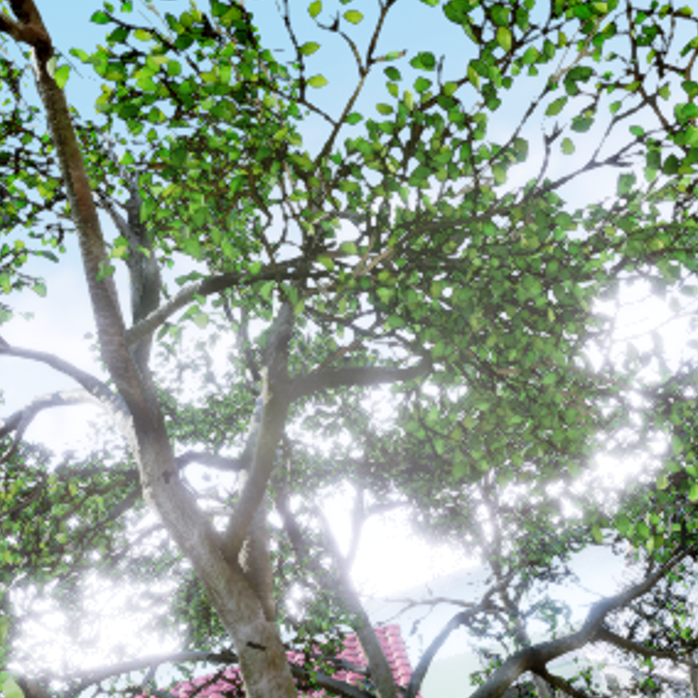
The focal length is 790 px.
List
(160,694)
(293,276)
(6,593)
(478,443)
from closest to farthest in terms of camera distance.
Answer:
(478,443) → (293,276) → (160,694) → (6,593)

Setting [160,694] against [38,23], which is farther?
[160,694]

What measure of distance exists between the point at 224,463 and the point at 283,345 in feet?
7.41

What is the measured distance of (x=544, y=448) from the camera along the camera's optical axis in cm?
570

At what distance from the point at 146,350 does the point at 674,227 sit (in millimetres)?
4644

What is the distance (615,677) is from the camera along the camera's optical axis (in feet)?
108

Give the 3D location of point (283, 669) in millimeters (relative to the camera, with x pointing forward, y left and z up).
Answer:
(5924, 507, -2507)

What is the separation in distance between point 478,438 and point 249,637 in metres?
2.35

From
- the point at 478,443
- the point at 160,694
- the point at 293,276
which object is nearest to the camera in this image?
the point at 478,443

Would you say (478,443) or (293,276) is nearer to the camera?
(478,443)

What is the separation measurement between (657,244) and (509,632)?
2723 centimetres

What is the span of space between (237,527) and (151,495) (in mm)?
967

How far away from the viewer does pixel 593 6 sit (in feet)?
14.8

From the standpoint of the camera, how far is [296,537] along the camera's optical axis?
16092mm

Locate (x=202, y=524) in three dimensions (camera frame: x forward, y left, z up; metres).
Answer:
(6.57, 1.24, -1.52)

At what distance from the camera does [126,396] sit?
6.98 metres

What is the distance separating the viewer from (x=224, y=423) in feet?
53.6

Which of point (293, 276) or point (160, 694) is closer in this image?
point (293, 276)

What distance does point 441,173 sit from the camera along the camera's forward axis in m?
5.00

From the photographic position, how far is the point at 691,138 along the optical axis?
14.2 feet

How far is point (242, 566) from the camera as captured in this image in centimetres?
658

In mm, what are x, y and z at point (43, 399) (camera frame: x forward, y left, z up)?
(10788, 4217, -742)

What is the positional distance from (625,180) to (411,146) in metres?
1.44
